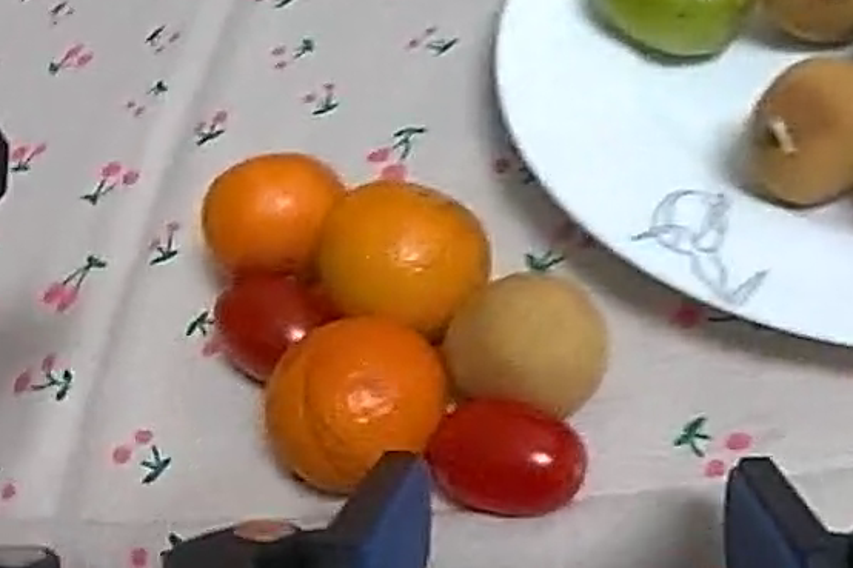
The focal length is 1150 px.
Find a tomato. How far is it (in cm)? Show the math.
Location: (508, 456)
Opposite edges: (430, 441), (584, 477)
Size in the image = sqrt((584 - 430)^2 + (477 - 441)^2) = 158 px
Actual size: about 2.7 cm
Distance = focal length * actual size / size in the image = 1150 * 2.7 / 158 = 19.7 cm
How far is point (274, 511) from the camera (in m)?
0.204
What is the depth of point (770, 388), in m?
0.200
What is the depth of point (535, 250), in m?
0.237
